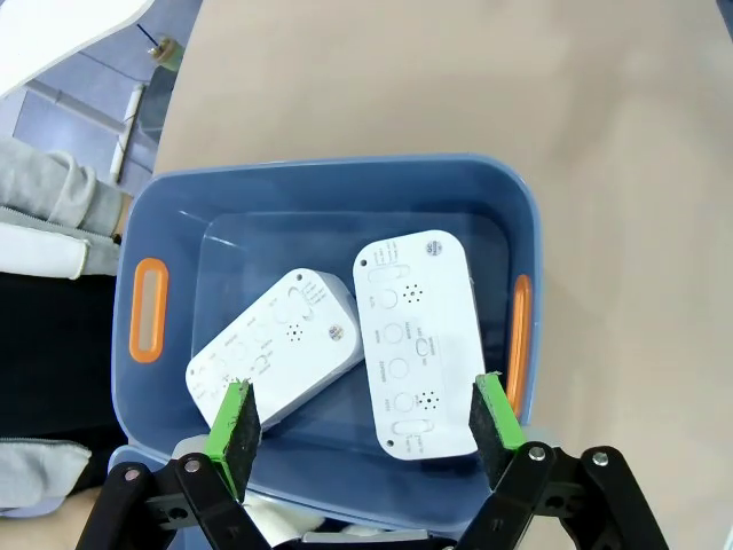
### In three-dimensional space, how far apart are the basket at <333, 185> and pixel <108, 136>? (in millimeters)
1777 millimeters

### I need to know which is nearer the camera, the basket at <333, 185> or pixel <116, 473>.
pixel <116, 473>

### How much distance separates the camera from pixel <363, 476>? (in millimeters)
255 millimeters

### What distance separates pixel <386, 166> from the camera? (in millimeters)
226 millimeters

### Is the distance from the camera to pixel <108, 136> smaller than the distance from the camera to pixel <203, 157>?
no

